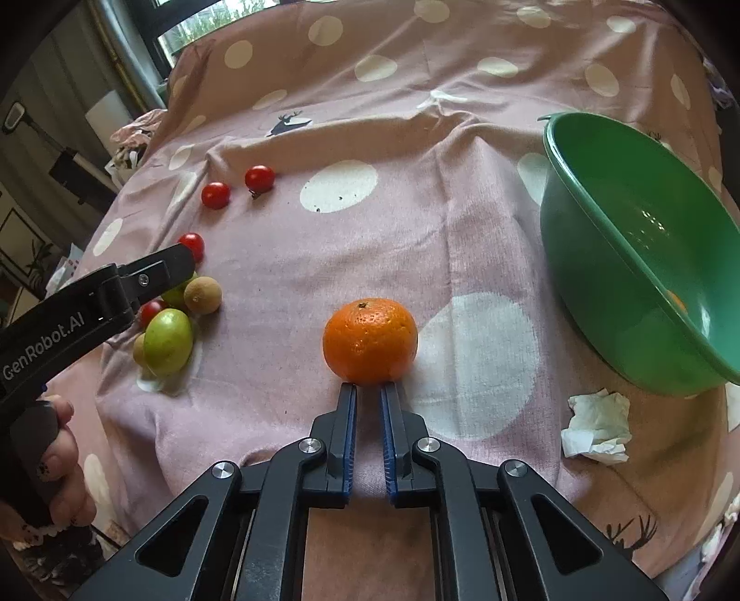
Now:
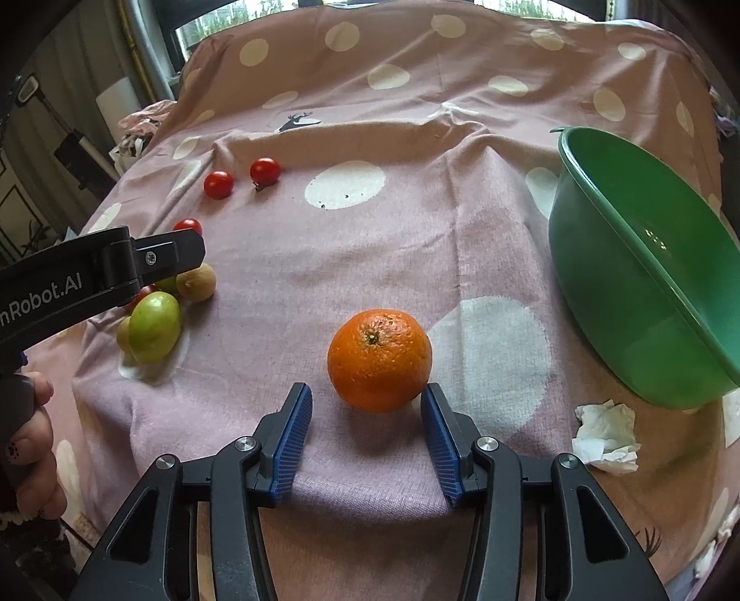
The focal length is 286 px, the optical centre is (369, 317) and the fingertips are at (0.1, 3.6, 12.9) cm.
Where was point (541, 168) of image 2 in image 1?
[533, 154]
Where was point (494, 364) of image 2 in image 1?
[484, 360]
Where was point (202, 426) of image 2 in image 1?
[219, 432]
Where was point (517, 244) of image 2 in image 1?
[506, 239]
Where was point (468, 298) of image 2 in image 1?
[459, 295]
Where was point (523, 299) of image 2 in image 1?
[511, 295]
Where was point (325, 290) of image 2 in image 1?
[324, 295]
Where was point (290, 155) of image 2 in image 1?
[283, 159]
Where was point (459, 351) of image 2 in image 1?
[451, 346]
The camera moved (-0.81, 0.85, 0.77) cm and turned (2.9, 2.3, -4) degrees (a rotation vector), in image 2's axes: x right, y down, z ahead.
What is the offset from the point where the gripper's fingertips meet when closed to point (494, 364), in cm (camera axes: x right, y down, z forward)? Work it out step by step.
In image 1: (484, 360)
Lens distortion: small
With the camera's turn undone = (484, 360) rotated by (-2.9, -2.3, 4) degrees = (468, 382)
Shift in x = 468 − 494 = -26 px
Pixels from centre = 468 − 369 = 99 px
Depth = (focal length × move right − pixels from centre × move ahead) / shift = (286 × (-0.81) − 99 × 0.77) / (-26) = (-231.66 − 76.23) / (-26) = -307.89 / (-26) = 11.8 cm
Right of the camera ≈ 5.6 cm
Down from the camera ≈ 2.1 cm
Offset = (right, down, depth) − fingertips = (5.6, 2.1, 11.8) − (0.1, 3.6, 12.9) = (5.5, -1.5, -1.1) cm
Between the fingers? no
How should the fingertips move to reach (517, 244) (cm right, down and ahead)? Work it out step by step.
In image 1: (506, 239)
Lens distortion: too large to triangulate
Depth by eye ≈ 12.8 cm
Right of the camera ≈ 7.6 cm
Down from the camera ≈ -3.7 cm
Offset = (right, down, depth) − fingertips = (7.6, -3.7, 12.8) − (0.1, 3.6, 12.9) = (7.5, -7.3, -0.1) cm
Between the fingers? no
